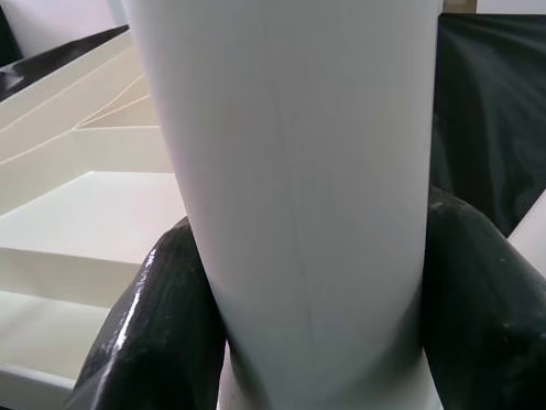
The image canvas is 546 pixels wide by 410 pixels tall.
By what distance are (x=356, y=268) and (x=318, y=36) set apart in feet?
0.10

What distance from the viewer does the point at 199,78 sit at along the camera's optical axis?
0.05 meters

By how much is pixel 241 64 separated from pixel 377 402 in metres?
0.06

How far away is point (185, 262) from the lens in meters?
0.07

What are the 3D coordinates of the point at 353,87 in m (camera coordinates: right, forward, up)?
(0.010, 0.052, 0.014)

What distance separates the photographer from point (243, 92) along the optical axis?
52mm

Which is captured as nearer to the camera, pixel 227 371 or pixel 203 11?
pixel 203 11

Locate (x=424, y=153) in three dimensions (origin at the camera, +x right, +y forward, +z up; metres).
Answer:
(0.021, 0.061, 0.007)

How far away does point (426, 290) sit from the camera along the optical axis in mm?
71

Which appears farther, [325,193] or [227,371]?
[227,371]

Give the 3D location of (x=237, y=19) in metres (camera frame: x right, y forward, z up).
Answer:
(-0.004, 0.051, 0.021)

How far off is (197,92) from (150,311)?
0.03 metres

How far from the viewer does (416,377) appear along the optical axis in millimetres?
77

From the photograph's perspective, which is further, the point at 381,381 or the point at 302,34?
the point at 381,381

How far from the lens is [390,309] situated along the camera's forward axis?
0.07 meters

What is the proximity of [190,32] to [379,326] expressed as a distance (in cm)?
4.8

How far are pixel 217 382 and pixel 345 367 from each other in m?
0.02

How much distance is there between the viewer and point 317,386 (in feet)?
0.23

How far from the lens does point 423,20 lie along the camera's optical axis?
5.4cm

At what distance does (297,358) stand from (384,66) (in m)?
0.04

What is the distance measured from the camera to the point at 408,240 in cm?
6.3
